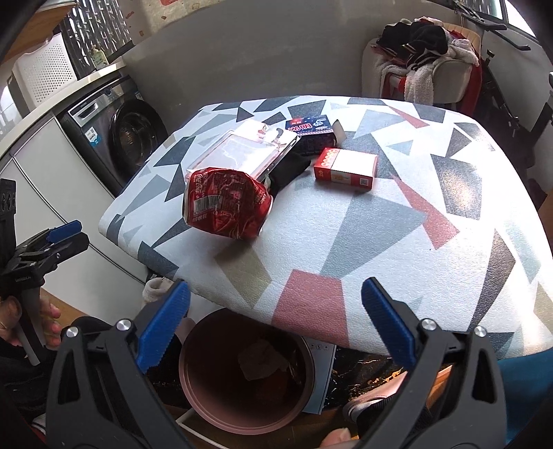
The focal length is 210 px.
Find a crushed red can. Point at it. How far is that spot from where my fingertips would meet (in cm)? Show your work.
Where the fingertips would meet: at (278, 280), depth ≈ 12.9 cm
Crushed red can: at (225, 201), depth ≈ 23.1 cm
Ahead = object depth − fingertip depth = 23.1 − 12.9 = 10.2 cm
Right of the fingertips ≈ -5.8 cm
Down from the fingertips ≈ -5.8 cm
Straight-line distance = √(ahead² + right² + down²) = √(10.2² + (-5.8)² + (-5.8)²) = 13.1 cm
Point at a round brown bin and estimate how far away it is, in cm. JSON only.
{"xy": [229, 401], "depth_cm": 33.4}
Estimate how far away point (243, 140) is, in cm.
30.4
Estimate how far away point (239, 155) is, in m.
0.286
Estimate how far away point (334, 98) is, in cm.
50.9
